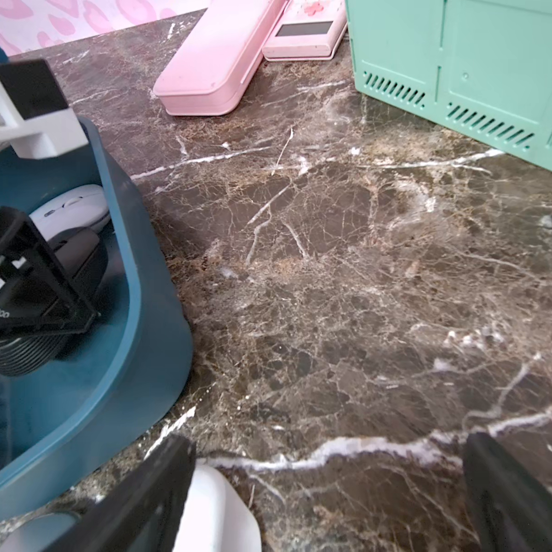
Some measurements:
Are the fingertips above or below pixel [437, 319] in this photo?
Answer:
The fingertips appear below pixel [437, 319] in the photo.
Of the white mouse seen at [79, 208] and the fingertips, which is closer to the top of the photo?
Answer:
The white mouse seen at [79, 208] is nearer the top of the photo than the fingertips.
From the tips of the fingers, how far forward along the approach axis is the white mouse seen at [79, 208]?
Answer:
18.9 centimetres or so.
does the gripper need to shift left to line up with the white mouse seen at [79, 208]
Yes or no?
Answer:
yes
